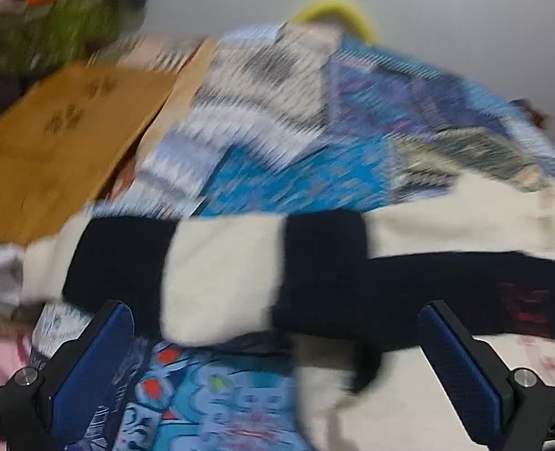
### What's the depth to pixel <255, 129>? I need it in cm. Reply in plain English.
Pixel <255, 129> sits 49.1 centimeters from the camera.

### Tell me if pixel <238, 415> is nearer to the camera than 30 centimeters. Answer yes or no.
Yes.

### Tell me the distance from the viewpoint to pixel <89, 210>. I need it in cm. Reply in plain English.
The camera sees pixel <89, 210> at a depth of 32.7 centimeters.

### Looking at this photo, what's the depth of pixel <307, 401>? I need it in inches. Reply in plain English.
The camera sees pixel <307, 401> at a depth of 7.3 inches.

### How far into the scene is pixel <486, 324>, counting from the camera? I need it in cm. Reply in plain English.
Pixel <486, 324> is at a depth of 21.7 centimeters.

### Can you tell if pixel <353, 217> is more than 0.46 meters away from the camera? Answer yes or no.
No.

